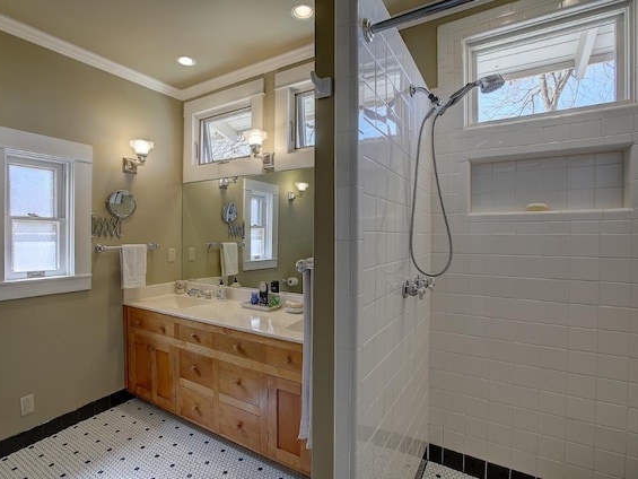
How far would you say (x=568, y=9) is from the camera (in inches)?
66.2

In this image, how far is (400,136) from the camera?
1.45 m

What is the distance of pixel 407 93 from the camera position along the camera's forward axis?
1.53 meters

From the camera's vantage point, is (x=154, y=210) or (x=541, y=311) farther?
(x=154, y=210)

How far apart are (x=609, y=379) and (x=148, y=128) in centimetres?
351

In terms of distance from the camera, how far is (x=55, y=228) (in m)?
2.28

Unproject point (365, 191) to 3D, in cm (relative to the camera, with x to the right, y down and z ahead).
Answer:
(15, -16, 110)

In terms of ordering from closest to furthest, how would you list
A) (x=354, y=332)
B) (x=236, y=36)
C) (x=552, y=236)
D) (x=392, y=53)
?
(x=354, y=332), (x=392, y=53), (x=552, y=236), (x=236, y=36)

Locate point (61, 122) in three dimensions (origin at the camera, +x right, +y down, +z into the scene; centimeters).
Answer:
(-180, -82, 224)

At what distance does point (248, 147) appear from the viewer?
108 inches

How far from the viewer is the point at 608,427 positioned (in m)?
1.63

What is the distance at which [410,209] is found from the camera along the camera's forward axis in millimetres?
1604

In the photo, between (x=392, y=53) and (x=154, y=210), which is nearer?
(x=392, y=53)

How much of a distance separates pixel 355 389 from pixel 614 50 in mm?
2033

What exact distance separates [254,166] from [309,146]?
19.9 inches

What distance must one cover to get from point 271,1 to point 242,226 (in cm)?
158

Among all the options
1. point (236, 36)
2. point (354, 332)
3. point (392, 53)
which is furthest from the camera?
point (236, 36)

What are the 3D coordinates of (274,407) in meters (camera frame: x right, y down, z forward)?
(-0.25, 0.94, 1.82)

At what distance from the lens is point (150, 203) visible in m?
2.83

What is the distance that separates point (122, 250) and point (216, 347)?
1.19 m

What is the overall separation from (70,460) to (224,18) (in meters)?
2.87

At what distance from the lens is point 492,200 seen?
6.25 feet

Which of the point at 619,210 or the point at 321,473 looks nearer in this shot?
the point at 321,473
